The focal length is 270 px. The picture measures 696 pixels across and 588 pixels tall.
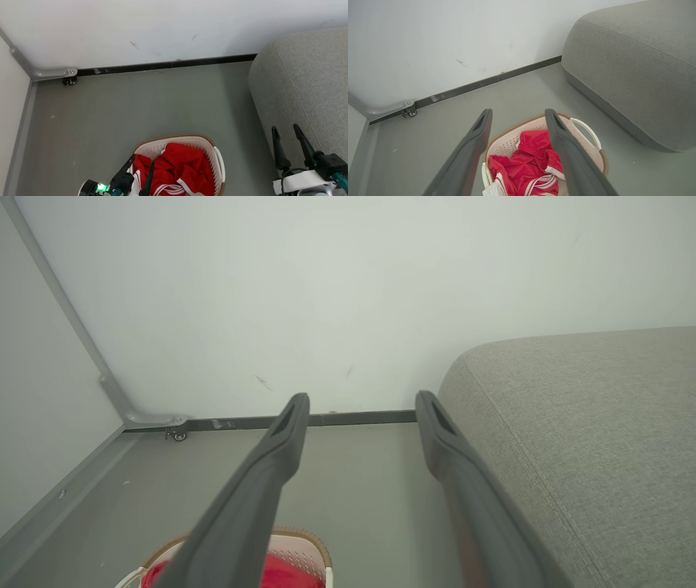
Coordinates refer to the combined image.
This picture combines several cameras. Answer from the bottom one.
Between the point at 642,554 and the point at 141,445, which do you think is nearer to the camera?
the point at 642,554

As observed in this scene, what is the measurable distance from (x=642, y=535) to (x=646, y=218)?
65.7 centimetres

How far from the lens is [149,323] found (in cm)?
73.8

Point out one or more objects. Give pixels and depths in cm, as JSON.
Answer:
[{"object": "basket", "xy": [299, 553], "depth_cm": 45.2}, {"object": "seat", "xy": [587, 424], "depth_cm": 27.2}]

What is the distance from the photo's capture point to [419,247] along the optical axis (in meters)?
0.570

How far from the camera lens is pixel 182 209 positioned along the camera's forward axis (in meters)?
0.576

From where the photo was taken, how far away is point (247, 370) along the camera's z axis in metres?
0.797

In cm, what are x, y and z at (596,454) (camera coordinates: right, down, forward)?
(23.0, 4.0, 24.7)

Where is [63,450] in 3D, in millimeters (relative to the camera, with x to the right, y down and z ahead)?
(-771, 103, 695)

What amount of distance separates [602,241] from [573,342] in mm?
310

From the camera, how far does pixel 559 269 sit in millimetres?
562

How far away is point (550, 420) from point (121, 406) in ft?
3.672

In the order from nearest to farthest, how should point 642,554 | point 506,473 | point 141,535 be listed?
point 642,554 → point 506,473 → point 141,535

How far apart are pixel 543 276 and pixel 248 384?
79.8cm

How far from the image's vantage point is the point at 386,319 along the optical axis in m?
0.670

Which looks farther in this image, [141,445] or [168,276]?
[141,445]

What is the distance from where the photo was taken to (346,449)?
0.805m

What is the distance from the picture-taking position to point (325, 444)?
82.8 cm
